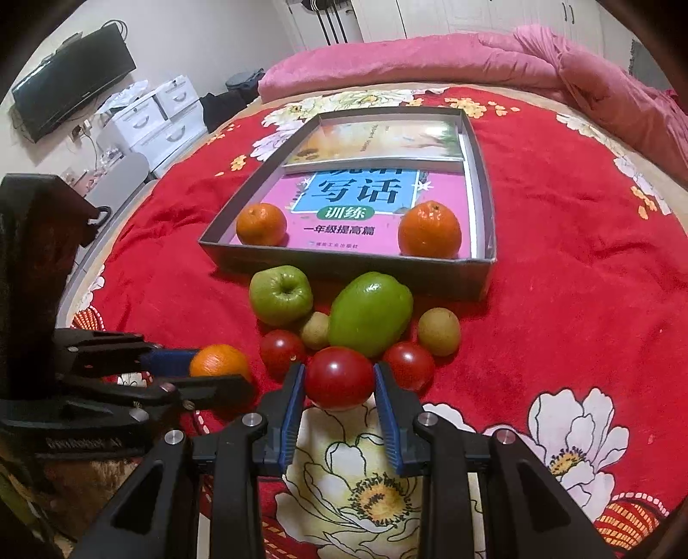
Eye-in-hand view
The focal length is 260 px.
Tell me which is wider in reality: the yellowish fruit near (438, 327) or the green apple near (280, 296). the green apple
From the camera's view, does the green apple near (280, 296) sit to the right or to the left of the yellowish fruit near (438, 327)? left
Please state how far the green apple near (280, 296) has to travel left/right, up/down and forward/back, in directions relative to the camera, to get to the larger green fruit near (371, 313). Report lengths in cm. right by 5.1 centimeters; down by 0.9 centimeters; back by 1.6 centimeters
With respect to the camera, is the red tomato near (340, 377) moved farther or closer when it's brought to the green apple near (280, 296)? farther
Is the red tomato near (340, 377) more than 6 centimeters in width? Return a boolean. false
